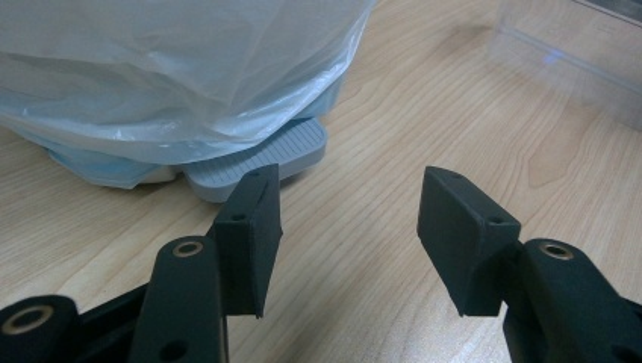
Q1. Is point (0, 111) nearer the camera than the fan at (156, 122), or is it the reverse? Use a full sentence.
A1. This photo doesn't show any fan.

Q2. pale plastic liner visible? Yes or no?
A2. yes

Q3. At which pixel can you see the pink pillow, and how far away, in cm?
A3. I'd need a view that shows the pink pillow, and this one doesn't.

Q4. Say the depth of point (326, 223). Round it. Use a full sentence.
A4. The z-distance from the camera to point (326, 223) is 17 cm.

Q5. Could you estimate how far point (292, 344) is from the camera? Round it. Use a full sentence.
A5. The distance between the lens and point (292, 344) is 13 cm.

